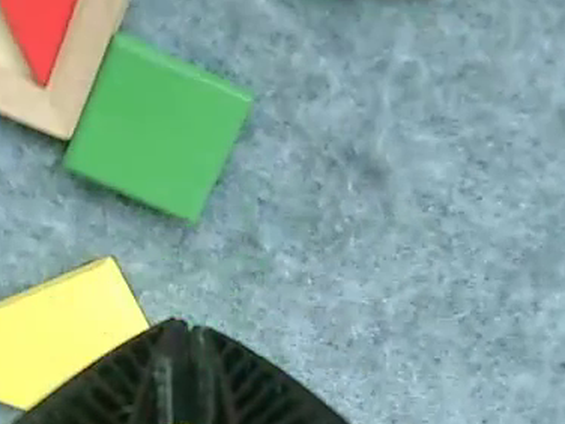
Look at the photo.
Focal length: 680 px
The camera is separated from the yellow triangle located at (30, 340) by 174mm.
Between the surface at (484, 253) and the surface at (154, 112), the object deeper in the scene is the surface at (484, 253).
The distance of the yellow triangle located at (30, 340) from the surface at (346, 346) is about 85mm.
